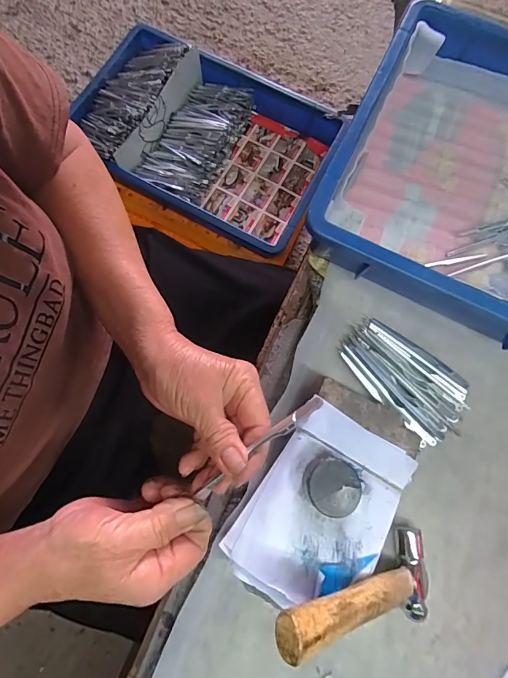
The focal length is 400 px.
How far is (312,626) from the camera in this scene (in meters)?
0.255

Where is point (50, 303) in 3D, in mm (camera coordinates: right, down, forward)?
(-135, -25, 257)

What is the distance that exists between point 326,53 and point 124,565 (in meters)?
1.220

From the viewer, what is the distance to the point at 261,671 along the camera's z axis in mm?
341

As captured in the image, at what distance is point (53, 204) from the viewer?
0.905 feet

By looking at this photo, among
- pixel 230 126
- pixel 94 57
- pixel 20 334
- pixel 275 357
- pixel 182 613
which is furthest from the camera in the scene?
pixel 94 57

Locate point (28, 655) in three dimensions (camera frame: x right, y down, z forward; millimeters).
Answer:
(-411, 563, 781)

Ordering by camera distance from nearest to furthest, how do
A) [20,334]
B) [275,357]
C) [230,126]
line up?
[20,334]
[275,357]
[230,126]

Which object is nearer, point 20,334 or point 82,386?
point 20,334

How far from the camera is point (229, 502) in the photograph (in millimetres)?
351

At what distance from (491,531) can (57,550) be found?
1.110ft

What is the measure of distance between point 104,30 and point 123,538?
47.73 inches

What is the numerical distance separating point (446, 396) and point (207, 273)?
0.869 feet

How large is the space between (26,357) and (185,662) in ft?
0.842

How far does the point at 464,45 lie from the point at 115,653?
1054 millimetres

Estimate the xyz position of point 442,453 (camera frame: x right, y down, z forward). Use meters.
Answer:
(0.162, 0.095, 0.377)

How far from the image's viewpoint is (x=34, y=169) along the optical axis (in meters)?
0.259

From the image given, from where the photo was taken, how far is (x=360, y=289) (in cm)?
39.1

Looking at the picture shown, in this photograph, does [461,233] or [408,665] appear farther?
[461,233]

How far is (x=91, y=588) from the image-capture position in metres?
0.243

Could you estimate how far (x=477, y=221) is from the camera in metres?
0.410

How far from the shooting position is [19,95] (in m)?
0.232
